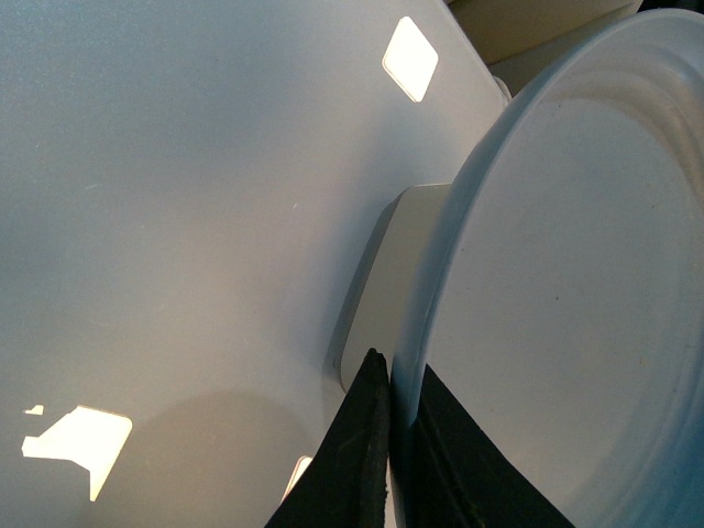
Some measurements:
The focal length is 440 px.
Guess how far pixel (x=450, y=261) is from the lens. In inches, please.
3.3

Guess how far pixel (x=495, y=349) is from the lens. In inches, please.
5.1

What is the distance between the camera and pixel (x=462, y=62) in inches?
22.7

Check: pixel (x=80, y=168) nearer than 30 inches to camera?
yes

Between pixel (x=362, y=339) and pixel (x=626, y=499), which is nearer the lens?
pixel (x=626, y=499)

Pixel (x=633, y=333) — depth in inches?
6.8

